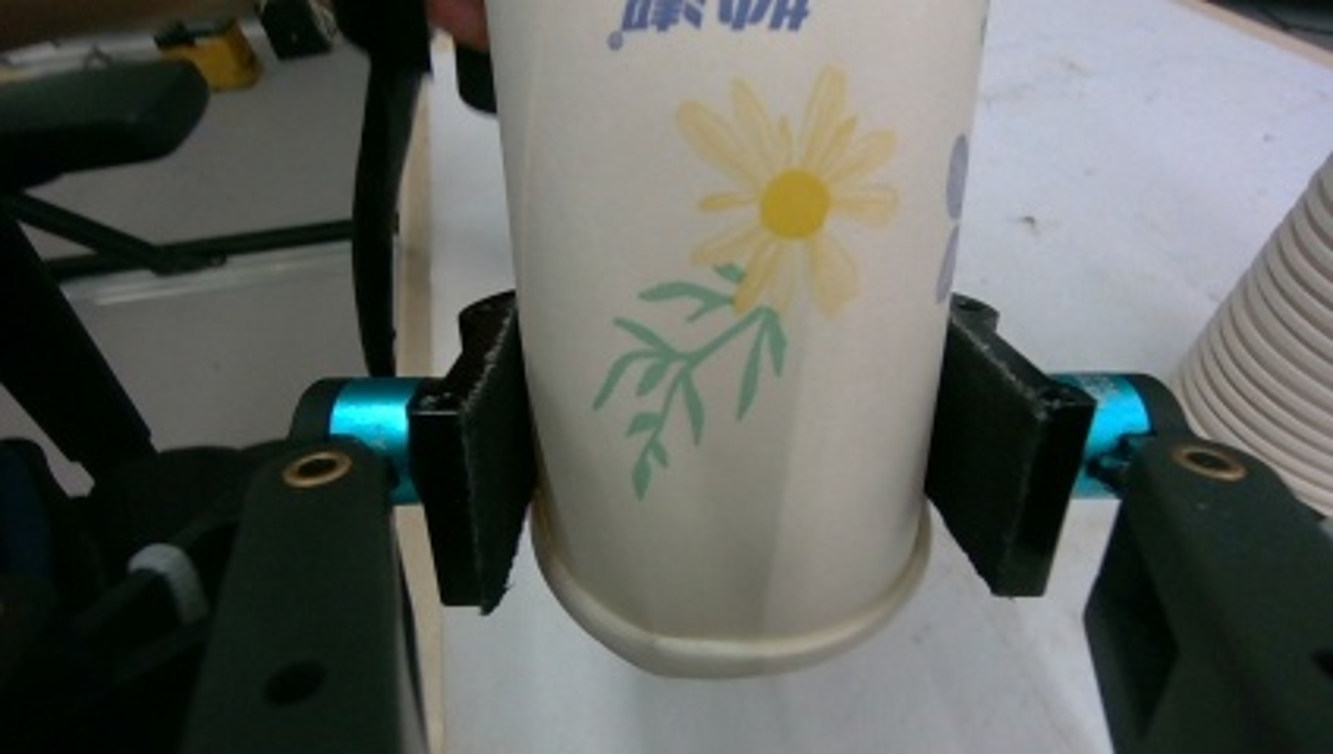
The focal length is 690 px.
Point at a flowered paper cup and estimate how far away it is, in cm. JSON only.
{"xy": [730, 315], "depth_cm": 7.3}
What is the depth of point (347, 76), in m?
2.049
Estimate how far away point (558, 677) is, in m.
0.174
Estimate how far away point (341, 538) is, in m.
0.061
